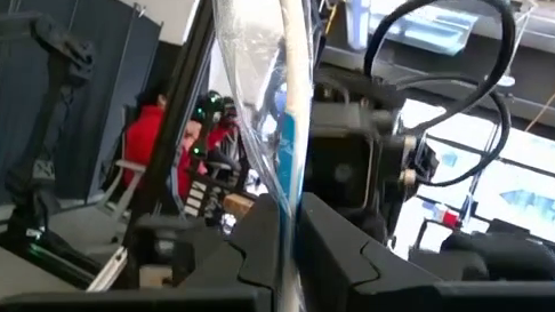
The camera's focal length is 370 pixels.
Depth estimate for the surface at x=296, y=81, please. Tell me briefly.
Its depth is about 0.10 metres.
2 metres: is the surface at x=78, y=169 farther than that from the camera?
yes
Which sits further from the lens, the surface at x=216, y=305 or the surface at x=523, y=88? Tell me briefly.
The surface at x=523, y=88 sits farther back.
From the surface at x=78, y=169, how far is the surface at x=216, y=305? Tell me briefly.
Around 3.36 metres.
Between the surface at x=93, y=96 and the surface at x=300, y=132, which is nearer the lens? Tell me briefly.
The surface at x=300, y=132 is in front.
